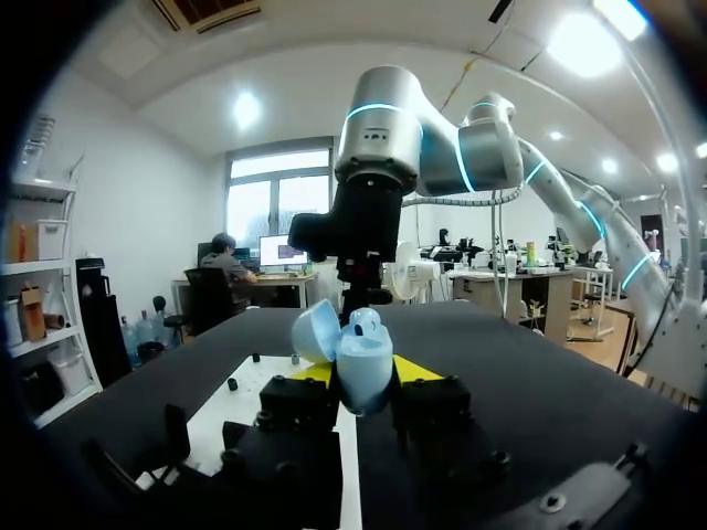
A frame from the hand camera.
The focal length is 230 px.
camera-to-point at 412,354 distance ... 0.33 m
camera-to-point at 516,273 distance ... 1.35 m
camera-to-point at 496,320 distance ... 0.45 m
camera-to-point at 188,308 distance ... 2.01 m
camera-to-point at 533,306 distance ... 1.38 m
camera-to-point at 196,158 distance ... 2.19 m
